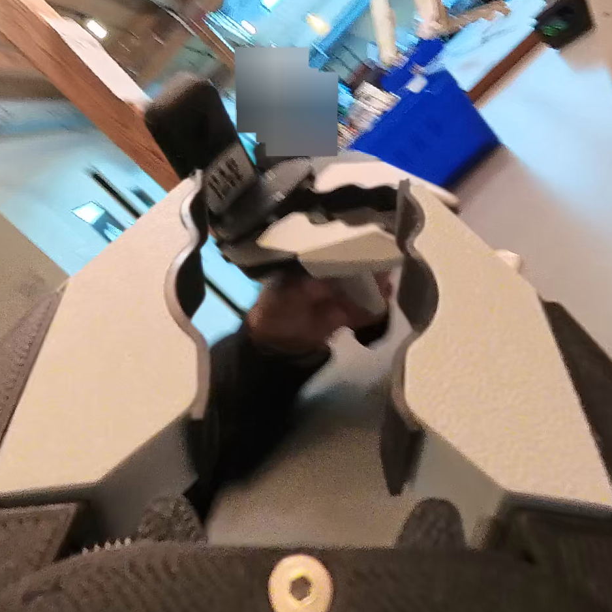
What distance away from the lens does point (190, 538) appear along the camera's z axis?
0.203 feet

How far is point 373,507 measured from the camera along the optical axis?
274 mm

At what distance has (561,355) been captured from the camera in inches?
3.24

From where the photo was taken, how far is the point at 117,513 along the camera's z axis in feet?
0.227

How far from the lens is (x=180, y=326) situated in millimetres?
86

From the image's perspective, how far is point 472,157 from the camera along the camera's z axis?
0.546 m

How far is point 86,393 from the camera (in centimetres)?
7.6

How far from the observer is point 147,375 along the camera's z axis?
79mm
